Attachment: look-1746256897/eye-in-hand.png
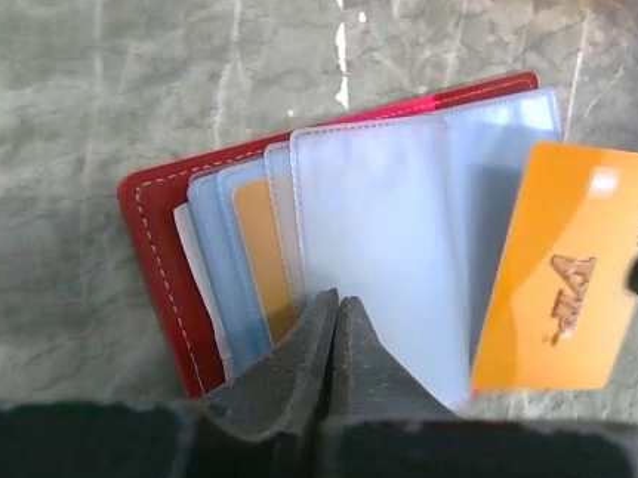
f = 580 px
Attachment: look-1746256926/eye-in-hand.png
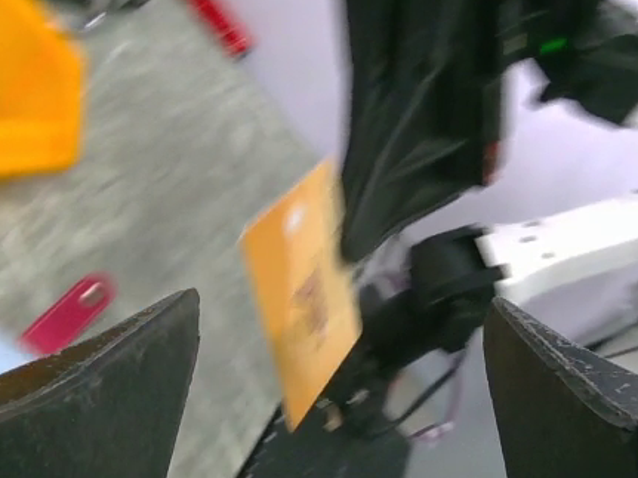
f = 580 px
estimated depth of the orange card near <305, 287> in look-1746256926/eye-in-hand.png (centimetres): 20
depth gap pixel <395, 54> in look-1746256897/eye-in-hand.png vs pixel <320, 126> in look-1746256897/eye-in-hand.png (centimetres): 3
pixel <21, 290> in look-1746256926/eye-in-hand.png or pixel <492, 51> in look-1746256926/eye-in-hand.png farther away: pixel <21, 290> in look-1746256926/eye-in-hand.png
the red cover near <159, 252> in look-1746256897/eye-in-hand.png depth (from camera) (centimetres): 13
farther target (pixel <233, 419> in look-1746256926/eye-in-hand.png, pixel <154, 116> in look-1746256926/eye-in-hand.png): pixel <154, 116> in look-1746256926/eye-in-hand.png
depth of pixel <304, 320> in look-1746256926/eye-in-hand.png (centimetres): 20
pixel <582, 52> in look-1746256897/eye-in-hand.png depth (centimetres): 24
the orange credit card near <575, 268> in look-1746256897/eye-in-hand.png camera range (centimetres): 18
